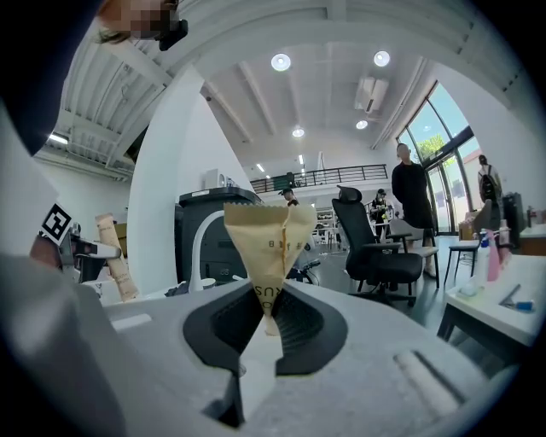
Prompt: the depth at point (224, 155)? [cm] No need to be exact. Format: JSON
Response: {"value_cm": 270}

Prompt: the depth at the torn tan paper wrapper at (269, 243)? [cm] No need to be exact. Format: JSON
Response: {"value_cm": 8}

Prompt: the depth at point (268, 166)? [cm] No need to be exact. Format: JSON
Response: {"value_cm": 639}

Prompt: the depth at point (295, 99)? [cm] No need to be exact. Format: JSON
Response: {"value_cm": 378}

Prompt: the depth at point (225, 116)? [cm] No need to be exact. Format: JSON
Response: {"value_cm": 441}

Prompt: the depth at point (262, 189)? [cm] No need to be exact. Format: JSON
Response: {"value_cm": 635}

